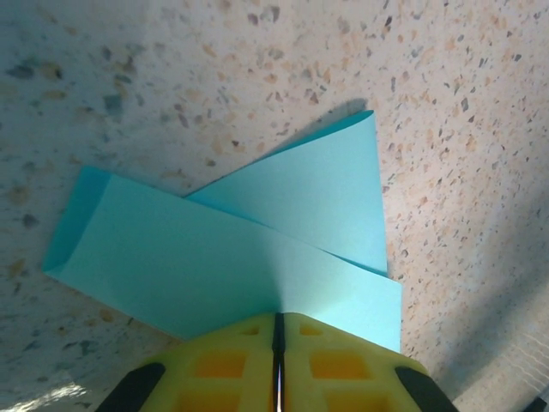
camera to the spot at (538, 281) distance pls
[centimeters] Approx. 23 cm
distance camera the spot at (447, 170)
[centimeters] Approx. 11 cm
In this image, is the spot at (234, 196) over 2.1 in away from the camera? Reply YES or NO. YES
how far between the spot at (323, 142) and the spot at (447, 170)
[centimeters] Approx. 6 cm
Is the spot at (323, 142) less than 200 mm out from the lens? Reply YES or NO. YES
